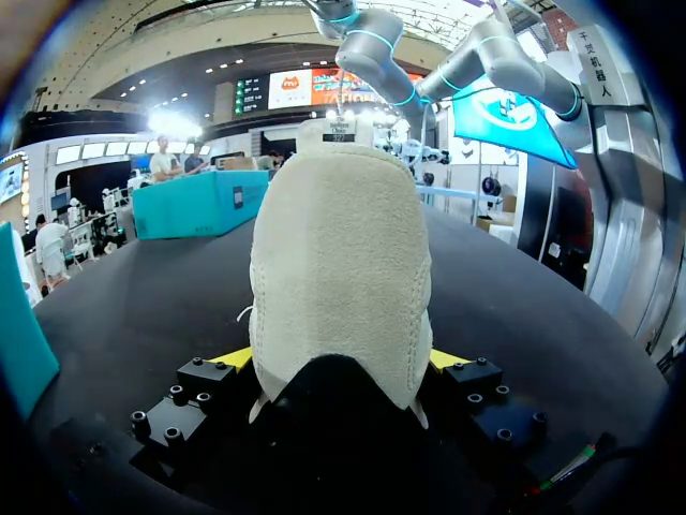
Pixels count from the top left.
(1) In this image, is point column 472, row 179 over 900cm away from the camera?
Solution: no
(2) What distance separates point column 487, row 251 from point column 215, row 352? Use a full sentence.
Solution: Measured point to point, point column 487, row 251 and point column 215, row 352 are 44cm apart.
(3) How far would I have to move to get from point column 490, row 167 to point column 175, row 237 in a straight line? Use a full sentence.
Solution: The real-world distance between point column 490, row 167 and point column 175, row 237 is approximately 406cm.
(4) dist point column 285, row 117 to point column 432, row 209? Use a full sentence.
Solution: The straight-line distance between point column 285, row 117 and point column 432, row 209 is 596cm.
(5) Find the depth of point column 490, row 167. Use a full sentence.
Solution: The distance between the lens and point column 490, row 167 is 290cm.
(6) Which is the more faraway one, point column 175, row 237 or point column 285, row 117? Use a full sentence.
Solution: Between point column 285, row 117 and point column 175, row 237, the one that lies farther from the camera is point column 285, row 117.
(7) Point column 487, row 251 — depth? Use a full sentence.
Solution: The distance from the camera to point column 487, row 251 is 36cm.
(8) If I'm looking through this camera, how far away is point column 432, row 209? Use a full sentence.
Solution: From where the picture was taken, point column 432, row 209 is about 79cm away.
